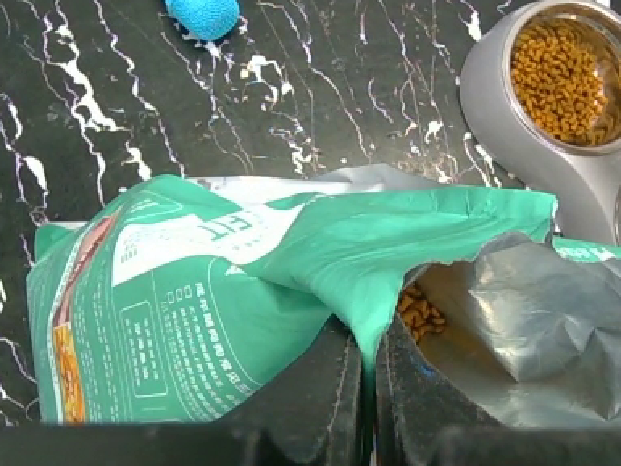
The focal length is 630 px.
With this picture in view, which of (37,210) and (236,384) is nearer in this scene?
(236,384)

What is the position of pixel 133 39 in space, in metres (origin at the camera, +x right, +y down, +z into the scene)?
(-0.136, -0.150, 0.506)

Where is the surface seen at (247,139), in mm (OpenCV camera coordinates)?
(-48, -73, 504)

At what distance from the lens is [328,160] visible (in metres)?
0.51

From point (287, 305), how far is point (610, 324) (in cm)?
10.2

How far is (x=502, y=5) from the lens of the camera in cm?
54.7

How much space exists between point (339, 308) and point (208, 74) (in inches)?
16.17

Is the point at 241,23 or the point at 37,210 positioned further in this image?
the point at 241,23

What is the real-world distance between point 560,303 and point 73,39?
439 millimetres

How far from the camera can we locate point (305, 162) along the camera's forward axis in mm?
506

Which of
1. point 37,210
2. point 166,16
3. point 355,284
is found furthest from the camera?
point 166,16

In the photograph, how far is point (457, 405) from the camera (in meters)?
0.08

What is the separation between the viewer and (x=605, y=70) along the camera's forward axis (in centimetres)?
52.5

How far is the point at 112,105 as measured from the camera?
1.629 ft

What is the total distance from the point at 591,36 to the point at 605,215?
0.16 meters

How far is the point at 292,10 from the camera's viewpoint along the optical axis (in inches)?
20.62

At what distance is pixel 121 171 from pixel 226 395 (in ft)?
1.13

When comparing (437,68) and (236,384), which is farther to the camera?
(437,68)

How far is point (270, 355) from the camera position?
6.74 inches

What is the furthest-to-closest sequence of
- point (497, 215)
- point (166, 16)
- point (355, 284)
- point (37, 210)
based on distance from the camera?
point (166, 16)
point (37, 210)
point (497, 215)
point (355, 284)

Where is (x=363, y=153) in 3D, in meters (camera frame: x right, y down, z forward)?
(0.044, -0.064, 0.513)

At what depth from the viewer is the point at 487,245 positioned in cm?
15.5

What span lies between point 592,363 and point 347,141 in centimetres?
35.1
